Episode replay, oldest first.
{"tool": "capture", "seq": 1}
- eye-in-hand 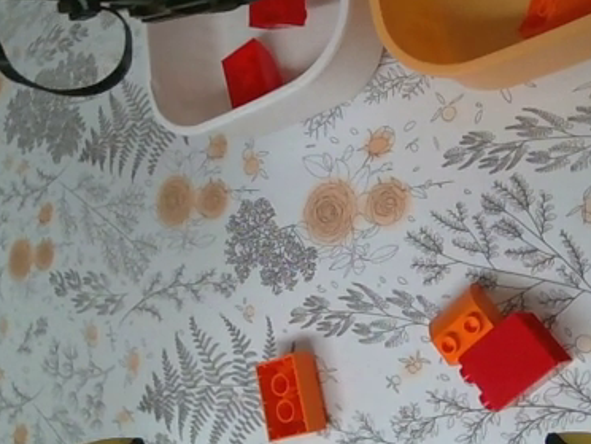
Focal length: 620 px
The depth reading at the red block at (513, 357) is 0.288 m.
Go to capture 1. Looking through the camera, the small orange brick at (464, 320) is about 0.305 m away.
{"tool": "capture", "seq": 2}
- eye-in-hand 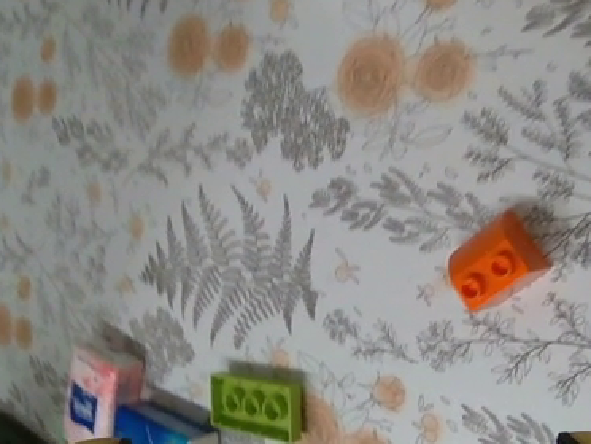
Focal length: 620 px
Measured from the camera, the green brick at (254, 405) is 0.363 m away.
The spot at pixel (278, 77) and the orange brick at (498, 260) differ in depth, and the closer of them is the orange brick at (498, 260).
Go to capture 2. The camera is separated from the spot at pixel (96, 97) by 0.480 m.
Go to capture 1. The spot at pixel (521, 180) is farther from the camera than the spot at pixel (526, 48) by 0.059 m.
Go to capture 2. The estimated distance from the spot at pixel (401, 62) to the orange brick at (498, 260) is 0.118 m.
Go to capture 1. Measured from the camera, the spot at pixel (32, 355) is 0.583 m away.
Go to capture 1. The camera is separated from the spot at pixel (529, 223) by 0.323 m.
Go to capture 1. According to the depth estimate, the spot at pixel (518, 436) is 0.312 m from the camera.
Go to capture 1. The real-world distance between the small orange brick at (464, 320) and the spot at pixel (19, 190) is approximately 0.490 m.
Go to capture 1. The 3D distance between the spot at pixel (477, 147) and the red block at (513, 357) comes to 0.121 m.
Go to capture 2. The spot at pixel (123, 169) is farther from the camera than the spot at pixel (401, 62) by 0.150 m.
